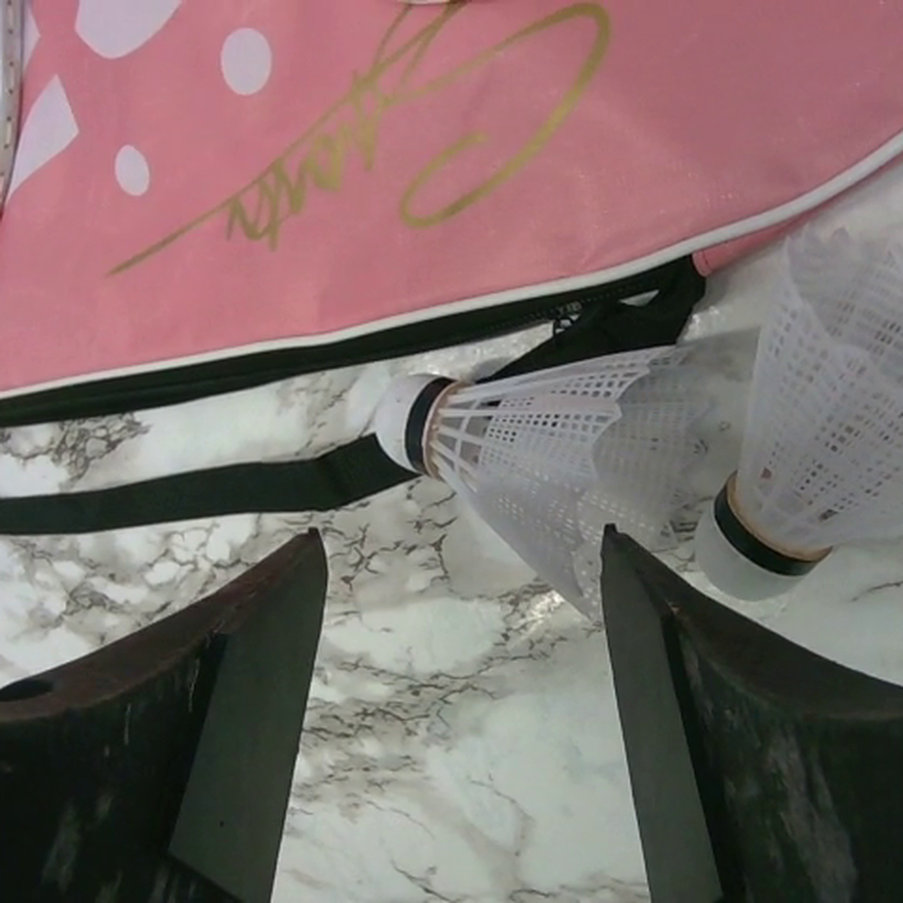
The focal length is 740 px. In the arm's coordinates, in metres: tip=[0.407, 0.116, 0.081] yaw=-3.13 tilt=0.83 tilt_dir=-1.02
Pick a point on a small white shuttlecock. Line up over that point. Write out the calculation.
Small white shuttlecock: at (559, 452)
Going straight down, the gripper lands at: (525, 519)
Offset right in the picture ≈ 0.010 m
Offset up in the picture ≈ 0.017 m
Picture right, in the arm's axes = (cos(yaw), sin(yaw)) = (cos(-3.13), sin(-3.13)) = (-1.000, -0.012)
Picture up, in the arm's axes = (-sin(yaw), cos(yaw)) = (0.012, -1.000)
Move = offset right * picture right + offset up * picture up = 0.010 * (-1.000, -0.012) + 0.017 * (0.012, -1.000) = (-0.010, -0.017) m
Target = tip + move = (0.407, 0.116) + (-0.010, -0.017) = (0.397, 0.099) m
Distance to move = sqrt((-0.010)^2 + (-0.017)^2) = 0.01972 m
Lined up already (within 0.02 m)? 0.01972 < 0.02, so yes
